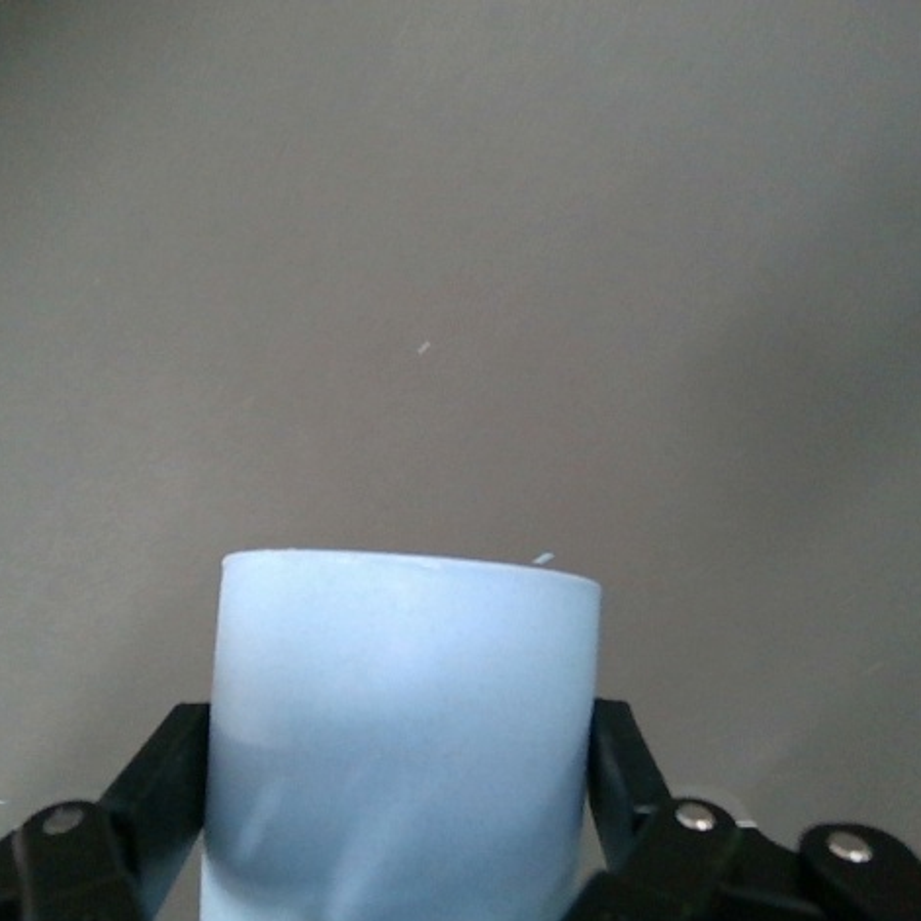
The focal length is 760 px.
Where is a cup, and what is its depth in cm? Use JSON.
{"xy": [401, 699], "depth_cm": 12.1}
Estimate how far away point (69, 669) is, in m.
0.50
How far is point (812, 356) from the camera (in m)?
0.45
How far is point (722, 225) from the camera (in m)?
0.44
